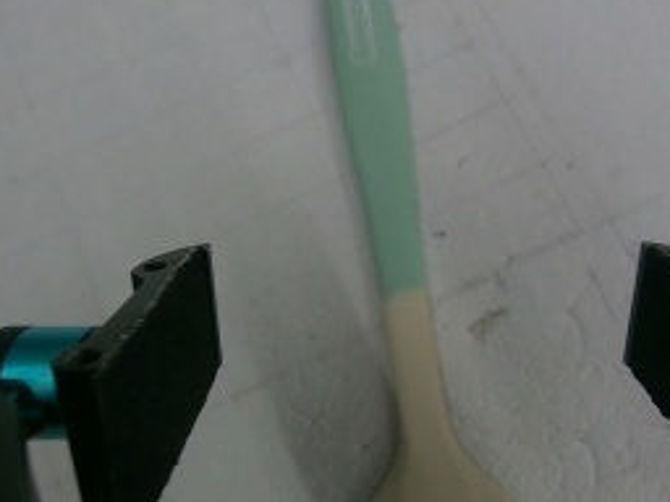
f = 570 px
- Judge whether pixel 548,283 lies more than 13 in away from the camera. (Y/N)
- N
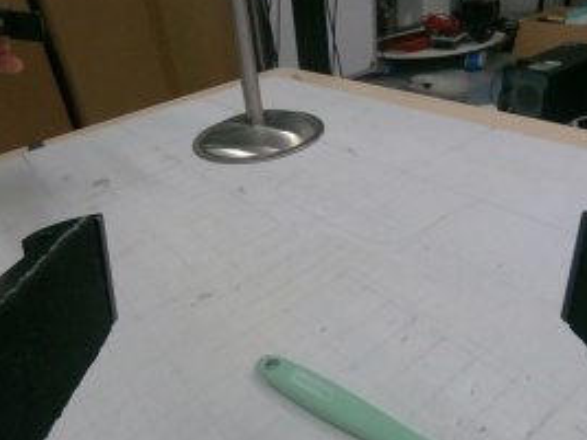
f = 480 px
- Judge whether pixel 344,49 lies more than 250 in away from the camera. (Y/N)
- N
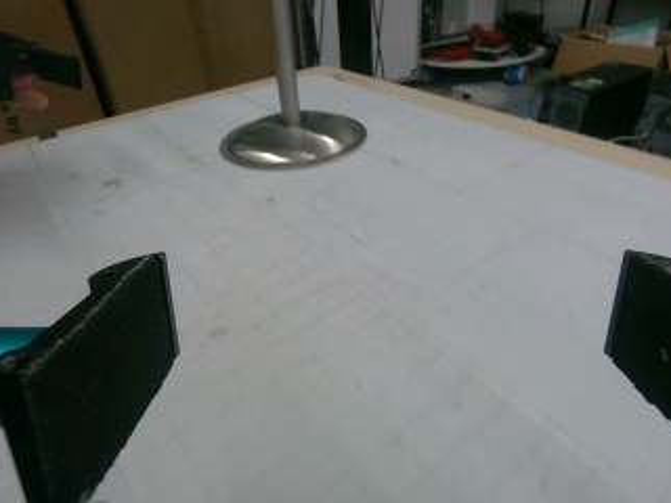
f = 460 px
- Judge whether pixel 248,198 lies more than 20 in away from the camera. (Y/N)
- N
